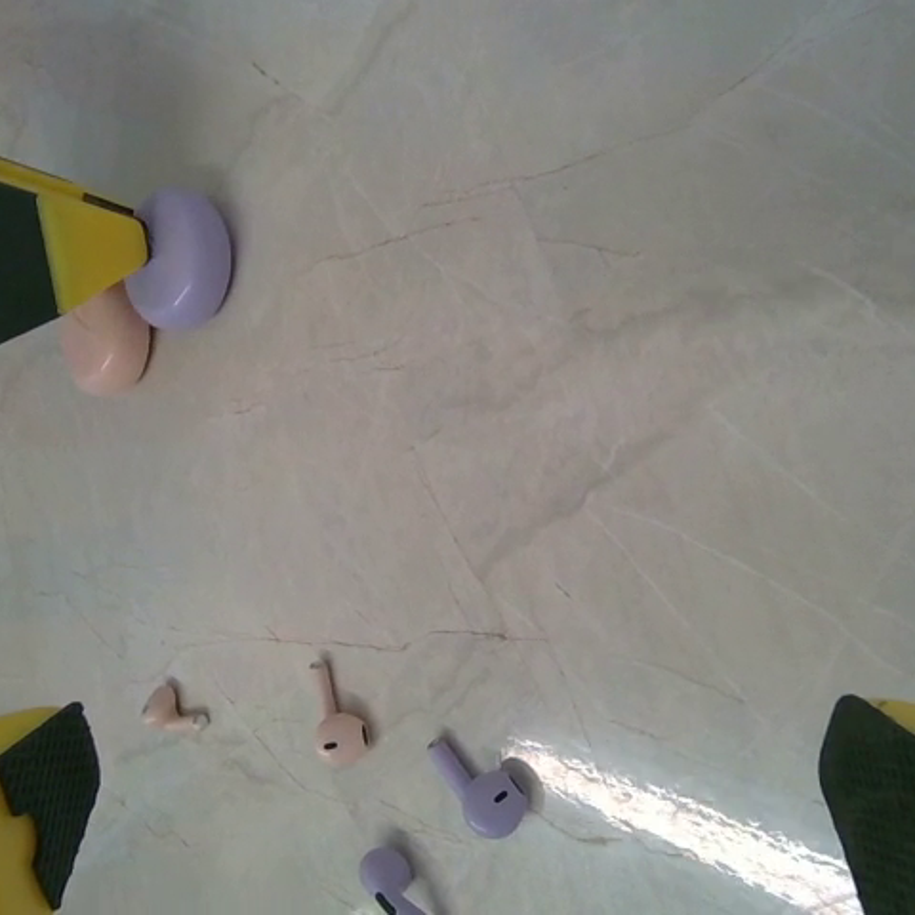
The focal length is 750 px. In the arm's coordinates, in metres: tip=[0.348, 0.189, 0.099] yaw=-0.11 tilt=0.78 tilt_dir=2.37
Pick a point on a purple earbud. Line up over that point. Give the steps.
Purple earbud: pixel (483, 797)
Spot straight below the gripper: (706, 615)
Offset right in the picture ≈ -0.055 m
Offset up in the picture ≈ -0.053 m
Picture right, in the arm's axes = (cos(yaw), sin(yaw)) = (cos(-0.11), sin(-0.11)) = (0.994, -0.110)
Picture up, in the arm's axes = (-sin(yaw), cos(yaw)) = (0.110, 0.994)
Move = offset right · picture right + offset up · picture up = -0.055 · (0.994, -0.110) + (-0.053) · (0.110, 0.994) = (-0.061, -0.047) m
New position = tip + move = (0.348, 0.189) + (-0.061, -0.047) = (0.287, 0.142) m
Distance to move = √((-0.061)² + (-0.047)²) = 0.077 m
Lined up before the move (within 0.02 m)? 0.077 ≥ 0.02, so no
